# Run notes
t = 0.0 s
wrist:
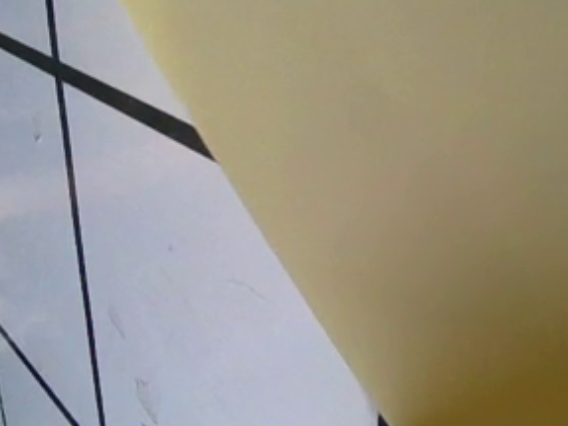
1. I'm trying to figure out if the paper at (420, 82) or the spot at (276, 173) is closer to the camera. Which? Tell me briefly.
Should be the paper at (420, 82).
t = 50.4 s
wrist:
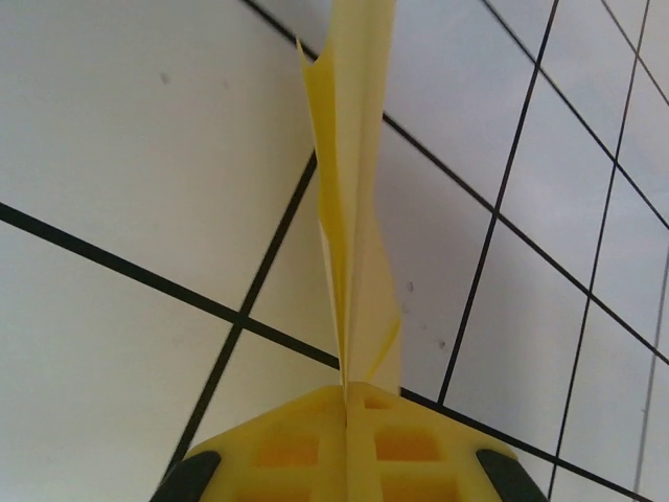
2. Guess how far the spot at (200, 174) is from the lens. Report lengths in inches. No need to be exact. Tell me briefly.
5 inches or so.
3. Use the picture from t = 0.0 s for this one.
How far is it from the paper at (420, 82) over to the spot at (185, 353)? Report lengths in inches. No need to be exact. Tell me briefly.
My estimate is 4 inches.
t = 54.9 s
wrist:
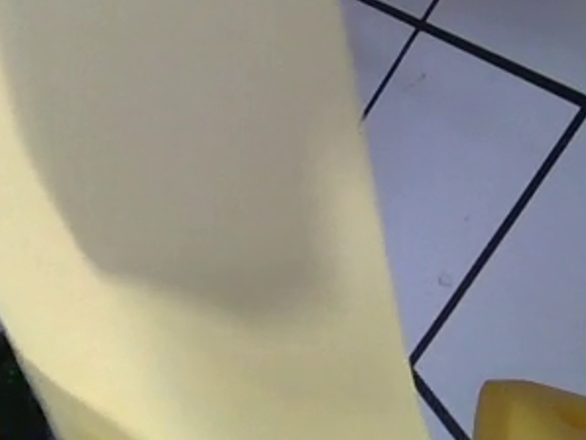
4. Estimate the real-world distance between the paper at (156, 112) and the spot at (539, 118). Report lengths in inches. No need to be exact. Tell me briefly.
Somewhere around 8 inches.
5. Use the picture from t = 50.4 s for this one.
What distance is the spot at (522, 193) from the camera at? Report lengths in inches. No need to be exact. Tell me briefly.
It's about 9 inches away.
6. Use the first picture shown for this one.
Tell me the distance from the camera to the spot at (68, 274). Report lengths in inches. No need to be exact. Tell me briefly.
Roughly 7 inches from the viewpoint.
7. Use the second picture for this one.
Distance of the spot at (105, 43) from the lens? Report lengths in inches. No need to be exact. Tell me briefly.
The spot at (105, 43) sits about 5 inches away.
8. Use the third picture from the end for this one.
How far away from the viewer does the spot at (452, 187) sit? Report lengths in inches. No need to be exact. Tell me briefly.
The spot at (452, 187) sits about 3 inches away.
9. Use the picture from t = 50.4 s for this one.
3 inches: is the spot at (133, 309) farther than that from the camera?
yep
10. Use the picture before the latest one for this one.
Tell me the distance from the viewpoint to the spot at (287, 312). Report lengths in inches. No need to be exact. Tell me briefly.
Roughly 6 inches.
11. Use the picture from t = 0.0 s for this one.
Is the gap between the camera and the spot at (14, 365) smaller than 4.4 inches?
nope
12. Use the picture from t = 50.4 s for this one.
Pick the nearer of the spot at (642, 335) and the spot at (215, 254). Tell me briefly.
The spot at (215, 254) is nearer the lens.
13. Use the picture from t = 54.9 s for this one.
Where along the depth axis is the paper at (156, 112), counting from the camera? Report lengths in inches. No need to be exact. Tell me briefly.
3 inches from the camera.
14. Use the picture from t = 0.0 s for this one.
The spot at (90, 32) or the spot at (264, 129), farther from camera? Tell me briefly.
The spot at (90, 32) lies farther out.
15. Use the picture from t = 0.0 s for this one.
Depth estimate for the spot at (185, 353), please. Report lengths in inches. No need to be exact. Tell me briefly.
6 inches from the camera.
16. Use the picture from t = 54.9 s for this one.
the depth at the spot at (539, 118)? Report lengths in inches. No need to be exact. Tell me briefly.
Estimated at 10 inches.
